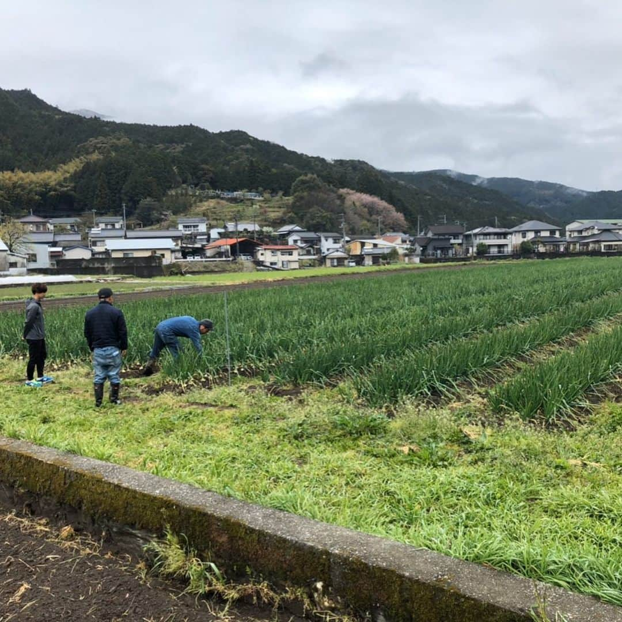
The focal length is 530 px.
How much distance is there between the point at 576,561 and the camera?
2.17 meters

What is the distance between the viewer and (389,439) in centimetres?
429

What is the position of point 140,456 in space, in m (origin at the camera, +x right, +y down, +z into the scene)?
(-1.22, 1.04, 3.82)

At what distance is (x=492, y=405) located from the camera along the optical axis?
16.4ft

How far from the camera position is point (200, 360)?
6805 mm

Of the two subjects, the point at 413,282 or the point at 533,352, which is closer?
the point at 533,352

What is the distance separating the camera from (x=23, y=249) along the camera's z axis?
179 feet

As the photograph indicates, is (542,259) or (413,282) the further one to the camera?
(542,259)

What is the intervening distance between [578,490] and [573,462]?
569mm

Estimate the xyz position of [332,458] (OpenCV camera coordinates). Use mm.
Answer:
(153, 1048, 3787)

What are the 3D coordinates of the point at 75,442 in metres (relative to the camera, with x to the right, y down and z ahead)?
(-1.69, 0.95, 3.84)

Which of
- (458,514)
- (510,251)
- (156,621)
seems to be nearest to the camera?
(156,621)

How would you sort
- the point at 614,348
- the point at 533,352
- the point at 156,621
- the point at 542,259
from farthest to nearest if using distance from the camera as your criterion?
1. the point at 542,259
2. the point at 533,352
3. the point at 614,348
4. the point at 156,621

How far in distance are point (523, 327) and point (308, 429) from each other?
500cm

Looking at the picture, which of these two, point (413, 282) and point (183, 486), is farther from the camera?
point (413, 282)

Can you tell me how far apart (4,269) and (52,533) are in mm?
43129

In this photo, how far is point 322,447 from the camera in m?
4.09

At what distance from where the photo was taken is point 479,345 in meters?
6.61

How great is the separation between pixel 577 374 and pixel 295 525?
13.3ft

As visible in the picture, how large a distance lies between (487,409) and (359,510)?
258cm

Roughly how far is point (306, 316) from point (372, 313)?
1891 millimetres

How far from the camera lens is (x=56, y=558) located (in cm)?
272

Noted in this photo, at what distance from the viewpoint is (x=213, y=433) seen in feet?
14.9
